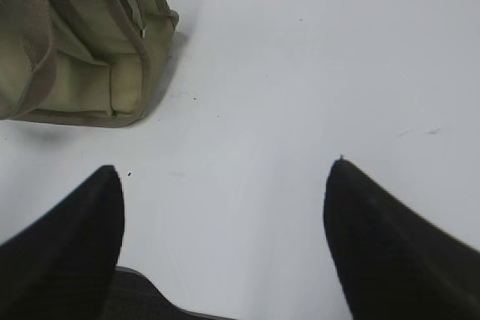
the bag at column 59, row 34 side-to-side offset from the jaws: Left by 13 cm
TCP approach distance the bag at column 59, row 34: 24 cm
